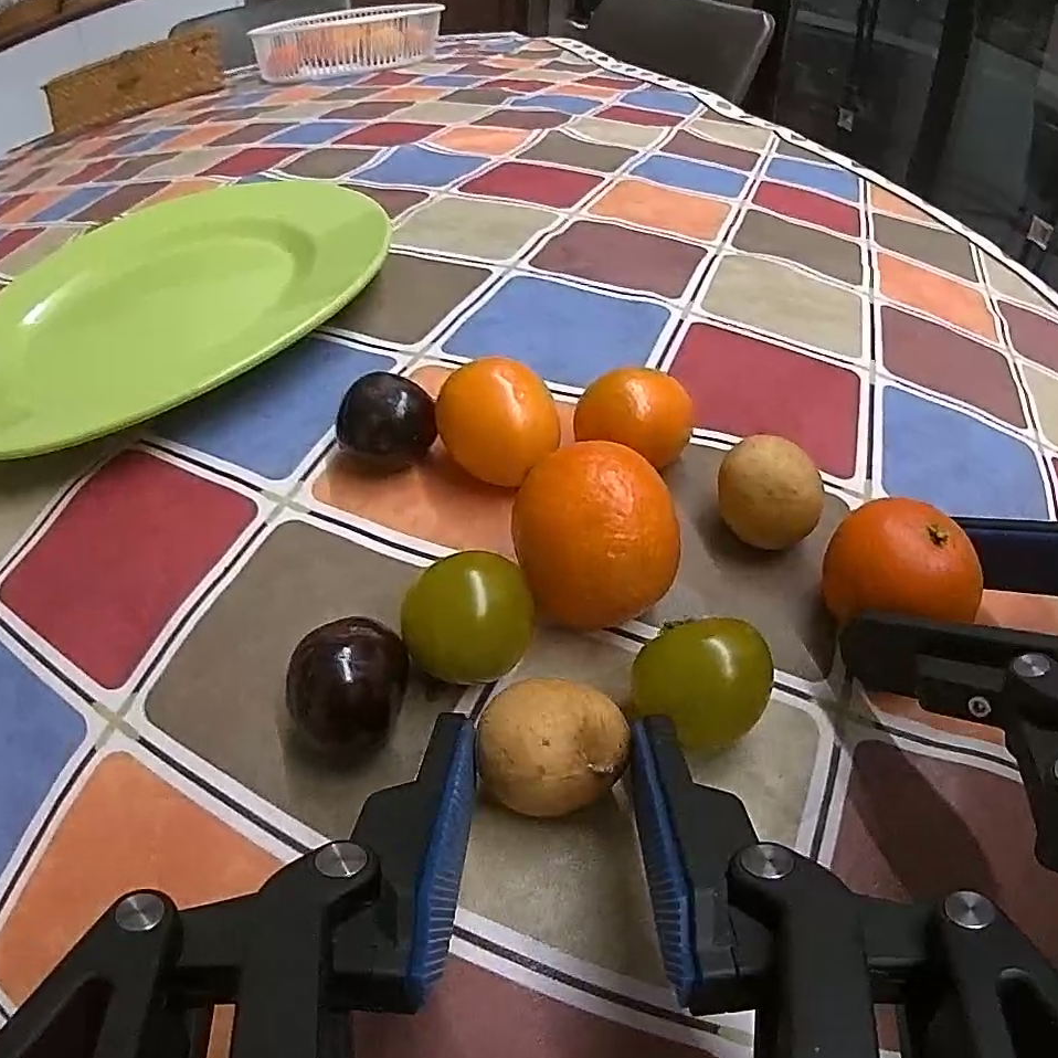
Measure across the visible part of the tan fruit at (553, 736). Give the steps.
True span ≈ 2.5 cm
Edges: (553, 678), (553, 818)
Apparent span = 818 - 678 = 140 px
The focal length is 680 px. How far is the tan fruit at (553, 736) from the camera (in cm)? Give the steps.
Depth = focal length · true span / apparent span = 680 · 2.5 / 140 = 12.1 cm
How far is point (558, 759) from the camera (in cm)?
11.0
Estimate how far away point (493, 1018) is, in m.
0.10
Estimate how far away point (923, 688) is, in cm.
11.8
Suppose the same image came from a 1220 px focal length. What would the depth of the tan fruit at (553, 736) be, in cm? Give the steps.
Depth = focal length · true span / apparent span = 1220 · 2.5 / 140 = 21.8 cm
